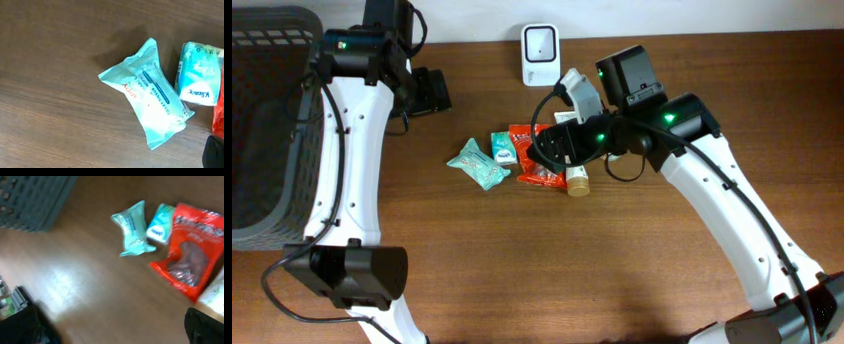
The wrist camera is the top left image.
the teal packet at (153,92) / the small teal tissue pack at (198,73) distance: 7 cm
camera range to the teal packet at (153,92): 30 cm
distance from camera to the small teal tissue pack at (198,73): 31 cm
length estimate for the small teal tissue pack at (198,73): 8 cm
